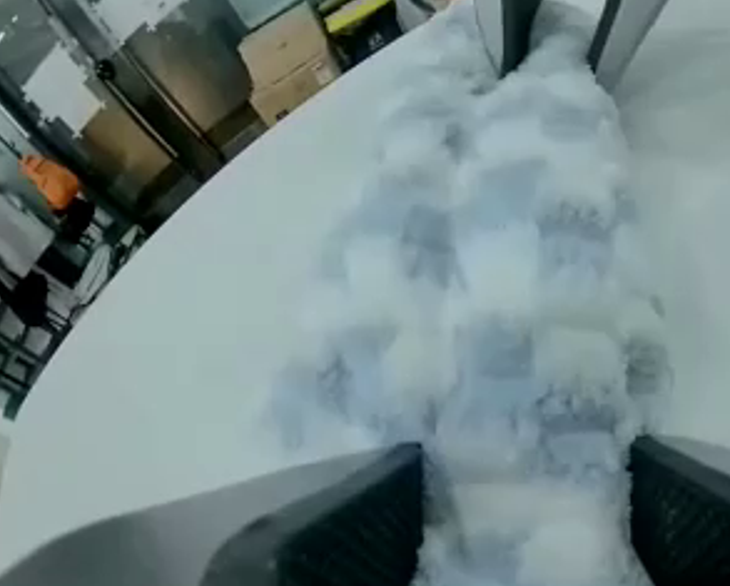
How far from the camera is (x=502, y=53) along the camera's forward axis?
17.5cm

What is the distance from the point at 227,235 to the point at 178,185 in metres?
3.15

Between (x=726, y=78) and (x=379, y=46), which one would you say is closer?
(x=726, y=78)

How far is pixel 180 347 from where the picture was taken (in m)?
0.28

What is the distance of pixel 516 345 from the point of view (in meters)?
0.09

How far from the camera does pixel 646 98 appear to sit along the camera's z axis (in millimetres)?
162

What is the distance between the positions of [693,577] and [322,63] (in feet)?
7.18

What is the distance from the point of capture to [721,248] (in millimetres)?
102

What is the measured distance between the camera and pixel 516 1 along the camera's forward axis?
0.16m

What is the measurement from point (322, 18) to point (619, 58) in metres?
2.56

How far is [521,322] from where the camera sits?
9.4 centimetres

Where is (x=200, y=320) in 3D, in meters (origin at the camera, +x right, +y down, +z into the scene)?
(-0.118, 0.020, 0.284)

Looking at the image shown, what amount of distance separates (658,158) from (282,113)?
2.15m

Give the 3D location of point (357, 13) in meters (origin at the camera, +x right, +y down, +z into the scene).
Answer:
(-0.151, -1.524, 1.862)

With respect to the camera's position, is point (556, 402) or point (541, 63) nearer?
point (556, 402)

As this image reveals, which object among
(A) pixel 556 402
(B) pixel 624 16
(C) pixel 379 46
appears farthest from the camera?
(C) pixel 379 46

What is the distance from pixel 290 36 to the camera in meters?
2.00

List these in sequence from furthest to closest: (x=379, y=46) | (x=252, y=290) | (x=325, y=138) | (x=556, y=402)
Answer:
(x=379, y=46) → (x=325, y=138) → (x=252, y=290) → (x=556, y=402)

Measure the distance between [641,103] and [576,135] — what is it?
4.70 inches

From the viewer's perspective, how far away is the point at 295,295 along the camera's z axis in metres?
0.23

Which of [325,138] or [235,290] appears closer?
[235,290]

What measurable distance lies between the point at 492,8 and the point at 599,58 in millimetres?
65

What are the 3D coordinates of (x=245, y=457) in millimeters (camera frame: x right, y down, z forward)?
(-61, 78, 187)
